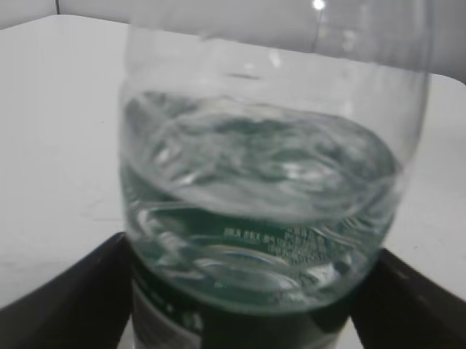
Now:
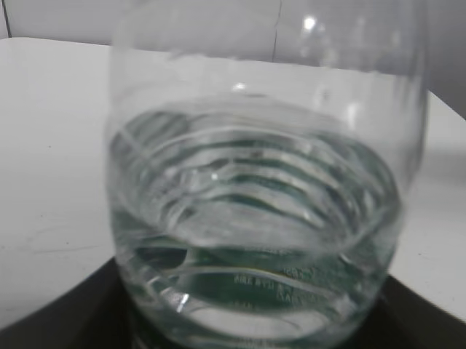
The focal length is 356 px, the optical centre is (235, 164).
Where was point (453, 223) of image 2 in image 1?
out of view
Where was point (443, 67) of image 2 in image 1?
out of view
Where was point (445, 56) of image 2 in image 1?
out of view
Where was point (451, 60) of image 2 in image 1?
out of view
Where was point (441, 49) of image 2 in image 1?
out of view
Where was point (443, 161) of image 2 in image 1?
out of view
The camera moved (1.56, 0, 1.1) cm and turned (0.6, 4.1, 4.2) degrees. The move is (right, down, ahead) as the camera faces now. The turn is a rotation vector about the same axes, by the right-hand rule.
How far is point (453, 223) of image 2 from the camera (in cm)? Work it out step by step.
In image 1: out of view, so can't triangulate
Depth ≈ 23.8 cm
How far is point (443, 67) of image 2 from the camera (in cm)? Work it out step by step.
In image 1: out of view, so can't triangulate
Depth ≈ 50.1 cm
